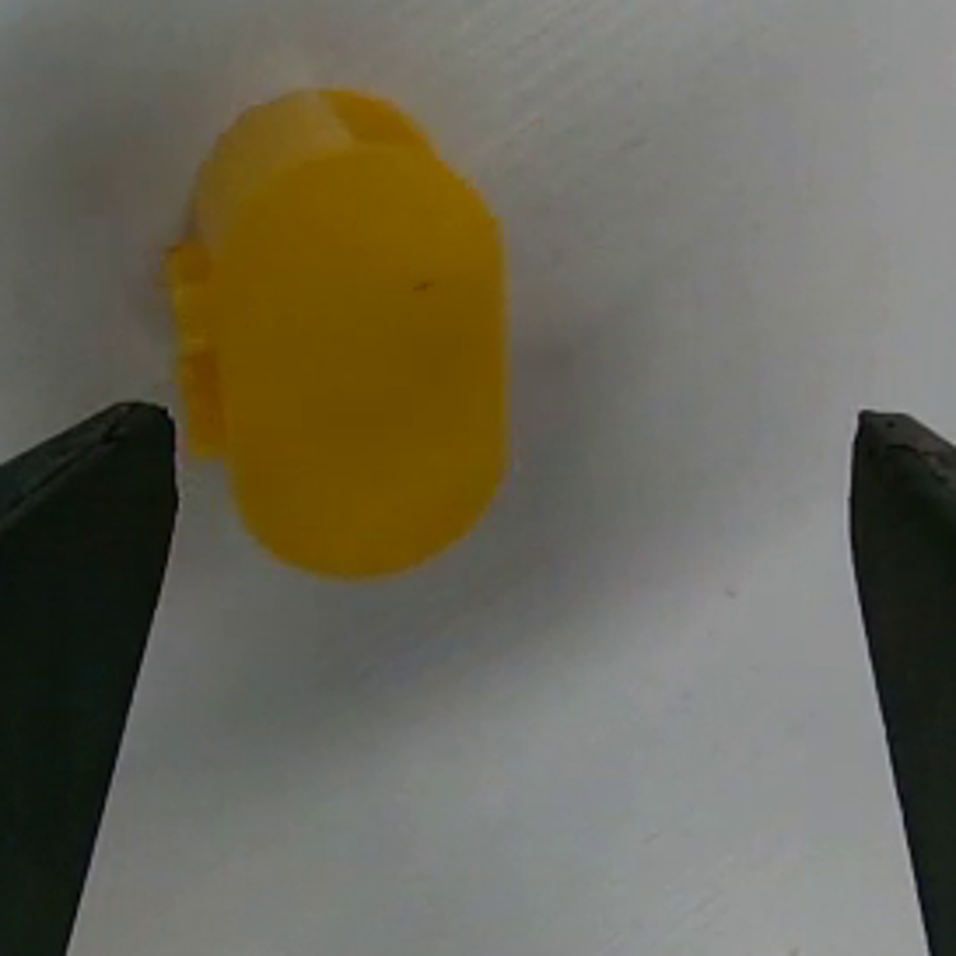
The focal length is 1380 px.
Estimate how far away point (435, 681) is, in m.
0.245
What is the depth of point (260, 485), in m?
0.184
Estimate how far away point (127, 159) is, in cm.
19.5
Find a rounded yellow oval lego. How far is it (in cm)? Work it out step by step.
Location: (337, 274)
Edges: (329, 91), (347, 574)
Apparent size = √((347 − 329)² + (574 − 91)²) = 483 px
Physical size ≈ 6.7 cm
Distance = focal length × physical size ÷ apparent size = 1380 × 6.7 ÷ 483 = 19.1 cm
